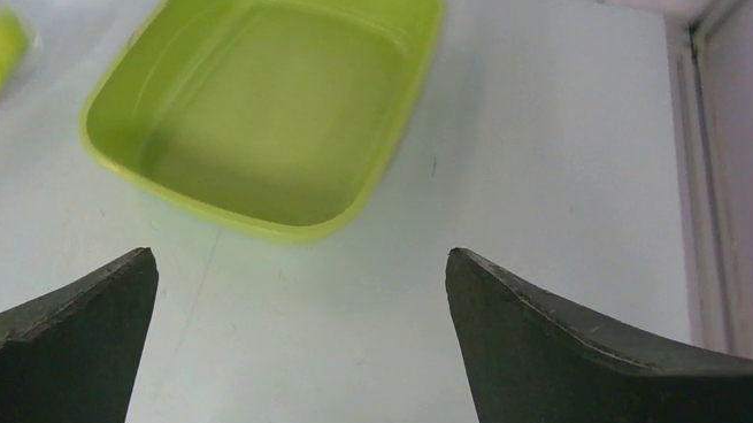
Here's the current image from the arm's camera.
What's the fingertip-to-target distance if the target is the tray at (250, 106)? Roughly is fine. Answer in a sentence.
Distance is 0.42m.

